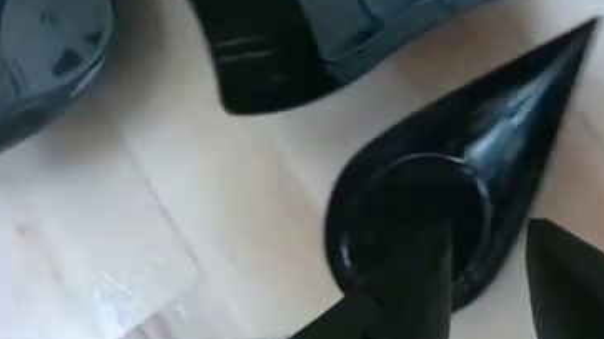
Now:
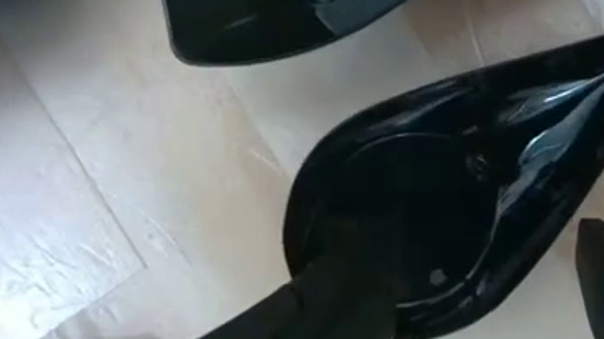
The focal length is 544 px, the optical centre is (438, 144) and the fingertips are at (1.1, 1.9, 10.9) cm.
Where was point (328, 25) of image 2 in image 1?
[337, 77]
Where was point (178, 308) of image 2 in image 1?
[230, 306]
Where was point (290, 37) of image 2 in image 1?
[309, 89]
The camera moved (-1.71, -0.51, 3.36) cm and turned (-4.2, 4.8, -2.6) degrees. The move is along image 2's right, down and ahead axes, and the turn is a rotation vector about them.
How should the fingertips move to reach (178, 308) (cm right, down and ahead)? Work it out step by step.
Match in image 1: (230, 306)
Lens distortion: small
Corrected for the turn = (230, 306) rotated by (4.2, -4.8, 2.6) degrees = (174, 258)
Disparity in y = 258 - 308 = -50 px
Pixels from centre = 258 - 144 = 114 px
Depth = (focal length * move down - pixels from centre * move ahead) / disparity = (544 * (-0.51) - 114 * 3.36) / (-50) = (-277.44 - 383.04) / (-50) = -660.48 / (-50) = 13.2 cm
Right of the camera = (x - centre x) * depth / focal length = (178 - 438) * 13.2 / 544 = -6.3 cm
Down from the camera = (y - centre y) * depth / focal length = (308 - 144) * 13.2 / 544 = 4.0 cm
Offset = (right, down, depth) - fingertips = (-6.3, 4.0, 13.2) - (1.1, 1.9, 10.9) = (-7.4, 2.1, 2.3) cm
Between the fingers? no
